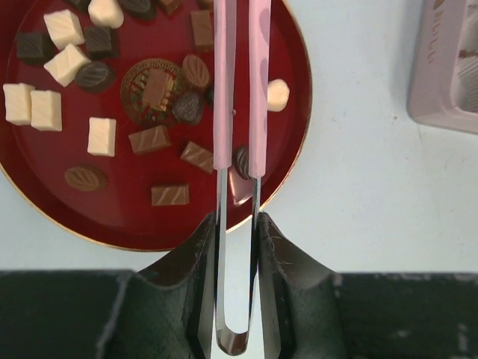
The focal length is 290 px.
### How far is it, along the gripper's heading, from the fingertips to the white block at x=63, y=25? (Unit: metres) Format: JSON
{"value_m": 0.198}

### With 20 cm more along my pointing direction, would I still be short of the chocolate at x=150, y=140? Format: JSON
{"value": false}

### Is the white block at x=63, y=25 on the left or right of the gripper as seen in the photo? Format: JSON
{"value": "left"}

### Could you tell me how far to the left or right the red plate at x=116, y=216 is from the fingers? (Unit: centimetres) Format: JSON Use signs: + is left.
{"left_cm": 12.3}

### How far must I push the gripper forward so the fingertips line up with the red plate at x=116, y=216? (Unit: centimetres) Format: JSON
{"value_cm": 7.8}

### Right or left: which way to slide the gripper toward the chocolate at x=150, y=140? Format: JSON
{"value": "left"}

